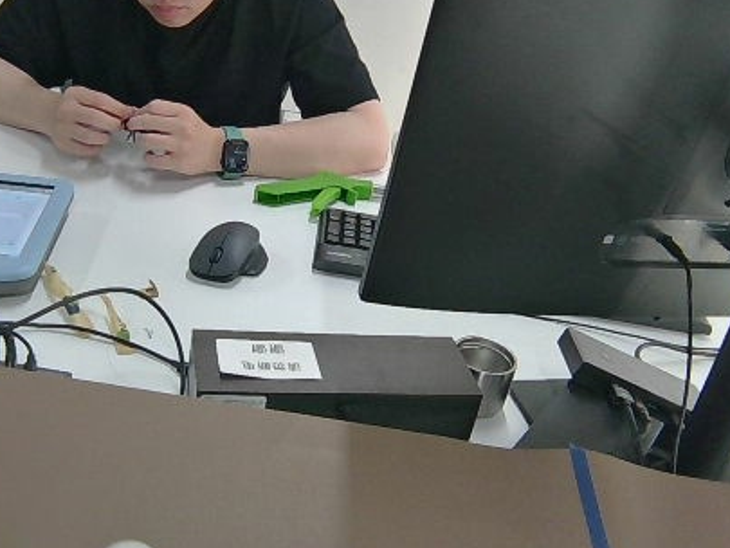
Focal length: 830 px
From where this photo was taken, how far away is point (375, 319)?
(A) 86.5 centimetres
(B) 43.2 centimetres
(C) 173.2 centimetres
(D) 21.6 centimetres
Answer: (A)
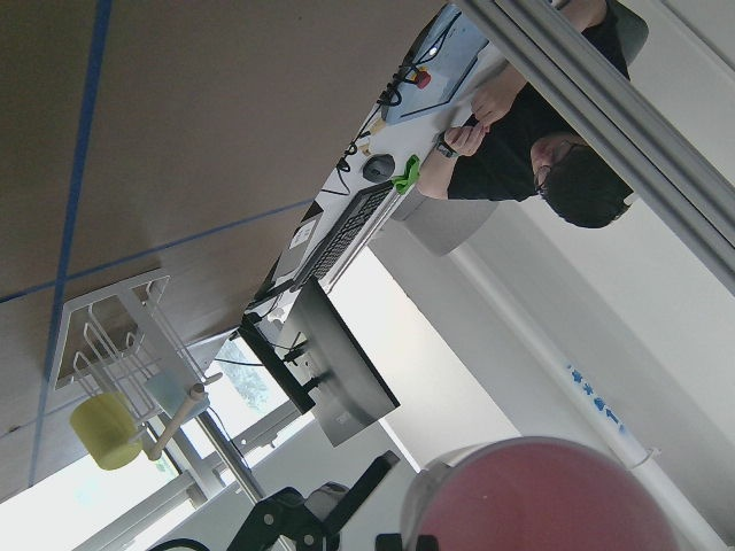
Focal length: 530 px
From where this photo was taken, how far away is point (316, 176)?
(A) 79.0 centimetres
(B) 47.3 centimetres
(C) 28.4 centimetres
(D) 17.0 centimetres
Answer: (A)
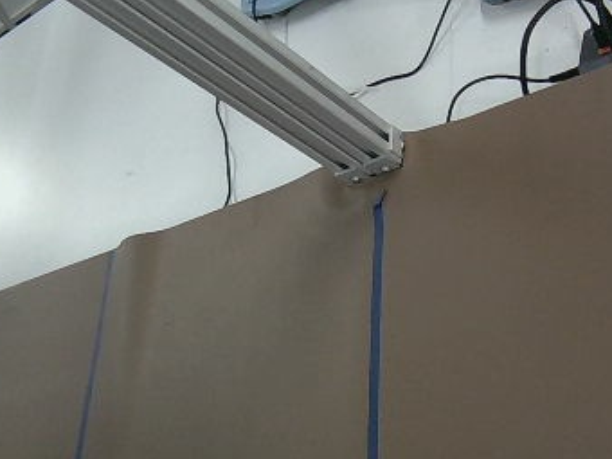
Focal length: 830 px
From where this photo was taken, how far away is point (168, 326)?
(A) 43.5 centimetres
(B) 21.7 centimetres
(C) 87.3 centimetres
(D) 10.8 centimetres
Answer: (C)
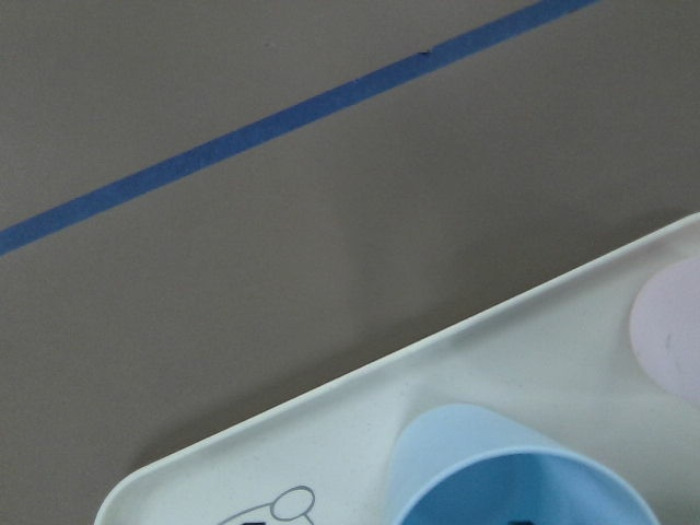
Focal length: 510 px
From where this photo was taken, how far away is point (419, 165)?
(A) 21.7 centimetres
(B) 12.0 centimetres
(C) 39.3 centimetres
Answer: (A)
